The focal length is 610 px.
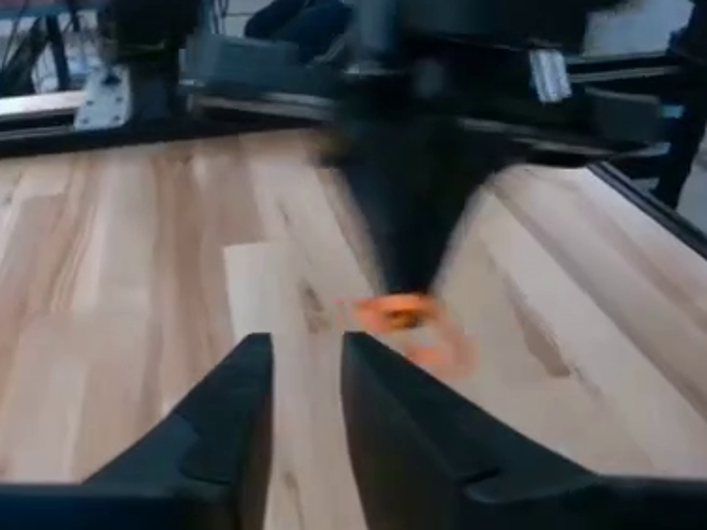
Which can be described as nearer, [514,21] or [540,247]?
[514,21]

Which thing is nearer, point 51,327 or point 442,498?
point 442,498

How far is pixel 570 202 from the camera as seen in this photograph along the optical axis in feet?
1.64

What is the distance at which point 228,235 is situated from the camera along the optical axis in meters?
0.45

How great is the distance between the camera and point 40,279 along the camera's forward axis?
0.40 metres

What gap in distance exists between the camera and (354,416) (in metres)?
0.09

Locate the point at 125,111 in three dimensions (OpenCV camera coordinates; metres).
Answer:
(-0.232, -0.156, 0.588)

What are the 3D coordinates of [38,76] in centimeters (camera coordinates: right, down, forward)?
(-121.4, -73.2, 218.1)

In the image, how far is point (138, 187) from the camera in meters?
0.51

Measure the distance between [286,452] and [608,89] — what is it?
55.8 cm

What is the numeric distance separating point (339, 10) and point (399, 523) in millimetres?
1991

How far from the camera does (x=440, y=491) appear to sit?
65 millimetres

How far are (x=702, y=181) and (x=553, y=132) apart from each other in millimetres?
2402

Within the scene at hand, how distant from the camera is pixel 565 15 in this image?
0.19m

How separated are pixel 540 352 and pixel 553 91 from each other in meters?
0.17

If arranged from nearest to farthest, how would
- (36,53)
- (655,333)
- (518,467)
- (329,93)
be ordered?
1. (518,467)
2. (329,93)
3. (655,333)
4. (36,53)

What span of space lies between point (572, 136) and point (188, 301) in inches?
9.64

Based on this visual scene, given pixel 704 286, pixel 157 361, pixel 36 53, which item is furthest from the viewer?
pixel 36 53

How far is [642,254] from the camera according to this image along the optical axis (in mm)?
443

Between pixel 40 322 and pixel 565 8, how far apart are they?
1.087 ft

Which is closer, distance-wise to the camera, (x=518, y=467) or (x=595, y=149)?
(x=518, y=467)

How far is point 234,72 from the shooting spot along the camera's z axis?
0.20 m

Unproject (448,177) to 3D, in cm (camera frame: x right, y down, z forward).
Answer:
(3.3, -3.2, 23.1)
